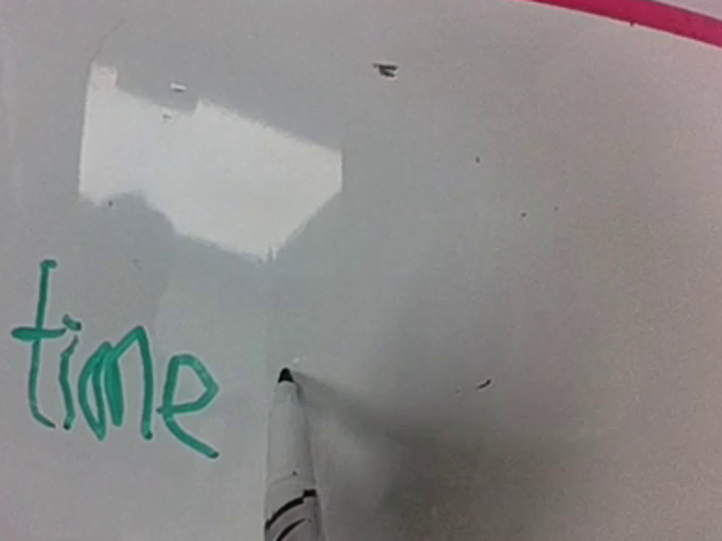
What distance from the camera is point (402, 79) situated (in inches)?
4.77

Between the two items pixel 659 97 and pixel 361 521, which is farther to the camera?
pixel 361 521

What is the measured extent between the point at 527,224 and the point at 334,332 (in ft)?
0.15

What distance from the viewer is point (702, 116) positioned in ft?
0.39

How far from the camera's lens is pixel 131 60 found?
0.403 feet

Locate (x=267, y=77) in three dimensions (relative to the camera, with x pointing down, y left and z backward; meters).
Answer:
(-0.038, 0.018, -0.122)

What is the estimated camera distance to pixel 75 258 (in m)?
0.13

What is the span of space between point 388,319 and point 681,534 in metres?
0.09

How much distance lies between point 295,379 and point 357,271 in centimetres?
2.7

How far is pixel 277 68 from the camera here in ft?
0.40

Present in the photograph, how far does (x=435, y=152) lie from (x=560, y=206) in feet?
0.09

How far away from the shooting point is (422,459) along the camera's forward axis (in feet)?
0.45

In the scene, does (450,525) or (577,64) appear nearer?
(577,64)

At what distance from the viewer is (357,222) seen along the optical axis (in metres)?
0.13

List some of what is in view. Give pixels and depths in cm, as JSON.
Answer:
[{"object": "marker", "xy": [290, 484], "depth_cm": 10.6}]

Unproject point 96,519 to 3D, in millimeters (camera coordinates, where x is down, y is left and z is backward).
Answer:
(64, 67, -146)

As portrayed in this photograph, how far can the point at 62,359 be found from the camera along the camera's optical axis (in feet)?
0.45
